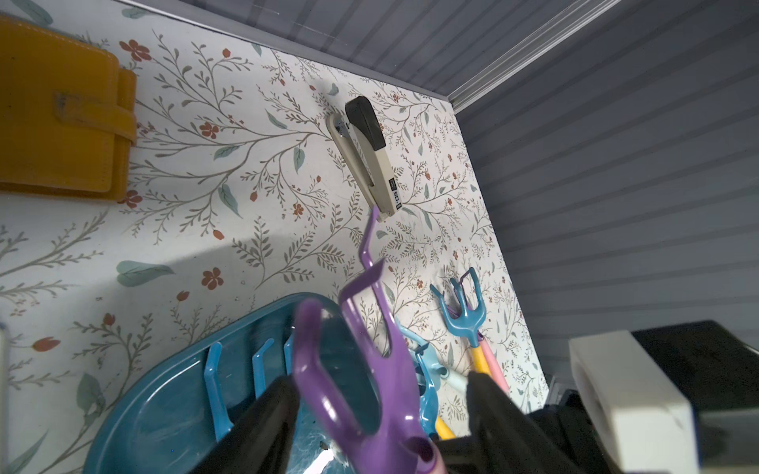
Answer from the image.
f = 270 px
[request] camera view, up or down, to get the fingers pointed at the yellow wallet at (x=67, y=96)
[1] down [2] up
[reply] 2
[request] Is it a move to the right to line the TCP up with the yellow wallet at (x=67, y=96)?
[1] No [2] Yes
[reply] 1
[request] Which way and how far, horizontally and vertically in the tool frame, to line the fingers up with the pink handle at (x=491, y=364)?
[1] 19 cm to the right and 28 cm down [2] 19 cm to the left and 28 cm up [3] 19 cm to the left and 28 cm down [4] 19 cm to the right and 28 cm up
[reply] 1
